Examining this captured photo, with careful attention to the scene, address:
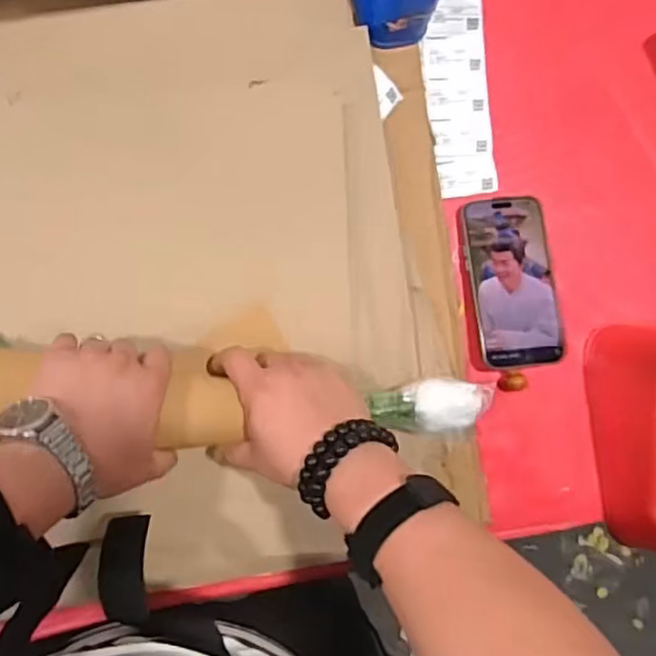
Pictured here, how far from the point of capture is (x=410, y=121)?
0.632 m

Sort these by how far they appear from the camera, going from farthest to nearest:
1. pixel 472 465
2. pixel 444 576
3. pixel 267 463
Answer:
1. pixel 472 465
2. pixel 267 463
3. pixel 444 576

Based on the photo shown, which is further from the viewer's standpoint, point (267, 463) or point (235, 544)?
point (235, 544)

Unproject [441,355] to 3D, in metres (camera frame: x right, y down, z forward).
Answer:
(0.100, 0.025, 0.630)

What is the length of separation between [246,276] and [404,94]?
23.3 cm

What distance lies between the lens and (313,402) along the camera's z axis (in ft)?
1.614

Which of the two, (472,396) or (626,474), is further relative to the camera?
(626,474)

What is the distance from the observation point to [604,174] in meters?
0.689

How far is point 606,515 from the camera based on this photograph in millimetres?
672

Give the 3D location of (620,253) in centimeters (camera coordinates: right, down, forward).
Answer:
(28.2, -7.5, 68.6)

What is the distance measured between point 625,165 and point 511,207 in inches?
5.02

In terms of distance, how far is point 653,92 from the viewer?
27.31 inches

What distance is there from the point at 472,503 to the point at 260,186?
1.151 feet

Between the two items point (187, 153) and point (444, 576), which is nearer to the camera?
point (444, 576)

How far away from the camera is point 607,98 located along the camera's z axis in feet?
2.278

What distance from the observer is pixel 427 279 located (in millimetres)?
627

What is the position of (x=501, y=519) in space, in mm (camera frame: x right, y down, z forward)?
(159, 180, 659)

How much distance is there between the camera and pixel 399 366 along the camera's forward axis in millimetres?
613

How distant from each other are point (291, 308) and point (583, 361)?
11.79 inches

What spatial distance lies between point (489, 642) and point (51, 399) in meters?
0.290

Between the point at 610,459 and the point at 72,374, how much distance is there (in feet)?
1.620

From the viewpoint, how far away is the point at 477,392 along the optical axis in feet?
1.835

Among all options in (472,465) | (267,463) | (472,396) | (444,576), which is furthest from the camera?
(472,465)
